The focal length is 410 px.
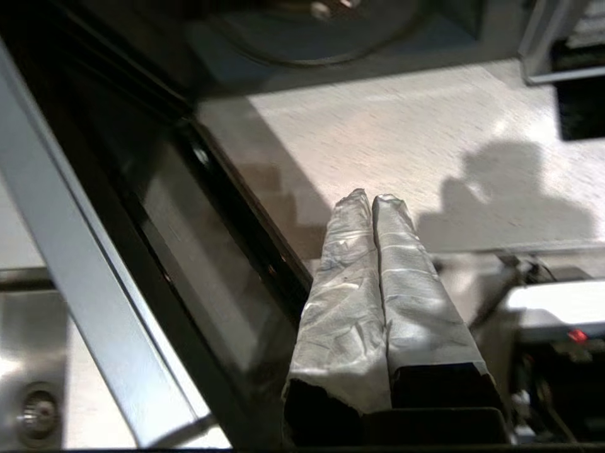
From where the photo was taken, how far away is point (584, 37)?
321 mm

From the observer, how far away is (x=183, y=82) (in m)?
0.466

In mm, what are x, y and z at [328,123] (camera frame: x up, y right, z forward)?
(118, 30, 470)

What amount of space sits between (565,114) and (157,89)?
416 millimetres

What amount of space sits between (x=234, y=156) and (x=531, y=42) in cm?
32.9

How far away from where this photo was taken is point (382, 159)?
0.446 meters

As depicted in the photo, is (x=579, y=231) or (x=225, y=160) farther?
(x=225, y=160)

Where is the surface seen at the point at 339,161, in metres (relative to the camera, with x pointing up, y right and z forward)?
(0.073, 0.042, 0.459)

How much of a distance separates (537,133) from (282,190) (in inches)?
10.90

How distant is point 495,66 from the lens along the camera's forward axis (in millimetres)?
424

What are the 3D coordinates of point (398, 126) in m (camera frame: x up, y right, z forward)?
(0.110, 0.106, 0.446)

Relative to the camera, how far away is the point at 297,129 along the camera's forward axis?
48.0 centimetres

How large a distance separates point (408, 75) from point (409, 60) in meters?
0.035

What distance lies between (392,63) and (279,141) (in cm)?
15.2

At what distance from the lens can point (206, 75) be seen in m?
0.465

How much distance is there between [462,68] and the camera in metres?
0.434

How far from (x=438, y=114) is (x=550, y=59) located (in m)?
0.115

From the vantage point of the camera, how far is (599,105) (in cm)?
38.8

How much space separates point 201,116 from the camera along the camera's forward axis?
1.704 feet
